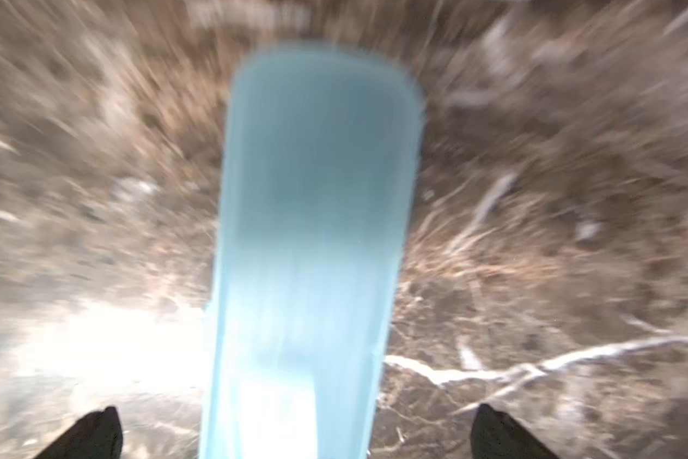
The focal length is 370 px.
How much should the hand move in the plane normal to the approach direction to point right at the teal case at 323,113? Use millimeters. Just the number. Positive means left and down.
-12, -56
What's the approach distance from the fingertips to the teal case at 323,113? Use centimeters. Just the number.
8.8
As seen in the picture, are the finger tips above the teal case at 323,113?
no
